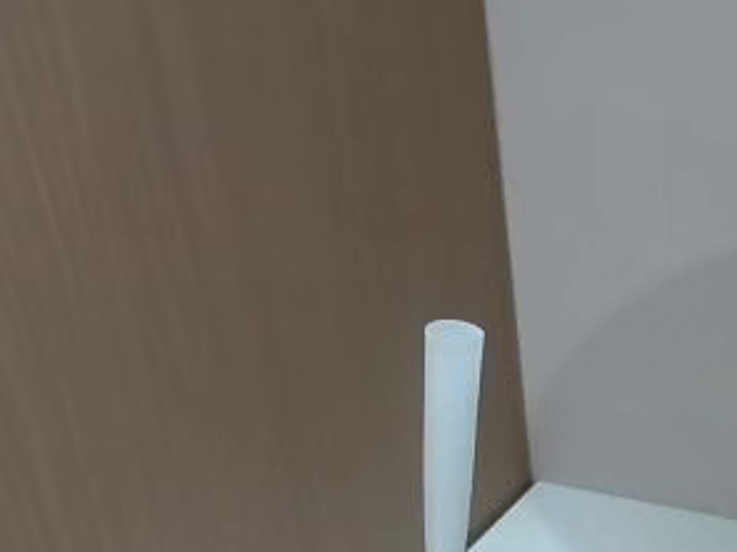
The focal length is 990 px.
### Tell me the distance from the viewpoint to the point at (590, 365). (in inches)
31.7 in

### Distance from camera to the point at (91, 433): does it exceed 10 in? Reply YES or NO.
YES

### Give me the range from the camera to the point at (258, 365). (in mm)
581 mm

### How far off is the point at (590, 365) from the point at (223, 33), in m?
0.421 m

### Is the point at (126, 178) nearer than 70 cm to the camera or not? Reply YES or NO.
YES

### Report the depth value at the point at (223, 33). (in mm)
544 mm

